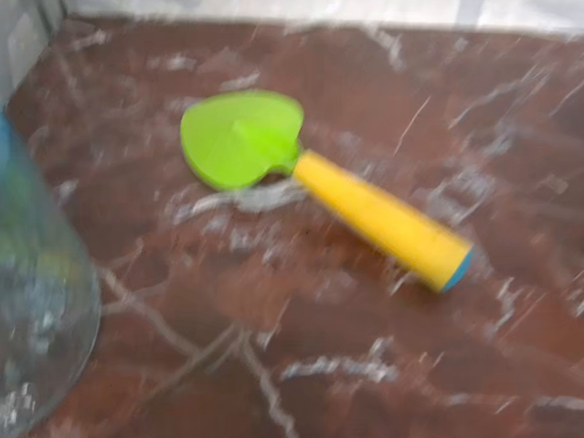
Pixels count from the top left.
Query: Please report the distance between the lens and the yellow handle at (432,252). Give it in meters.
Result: It's 0.223 m away.
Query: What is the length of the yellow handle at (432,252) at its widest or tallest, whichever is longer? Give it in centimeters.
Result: It comes to about 10.2 cm.
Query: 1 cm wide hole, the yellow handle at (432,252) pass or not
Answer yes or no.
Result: no
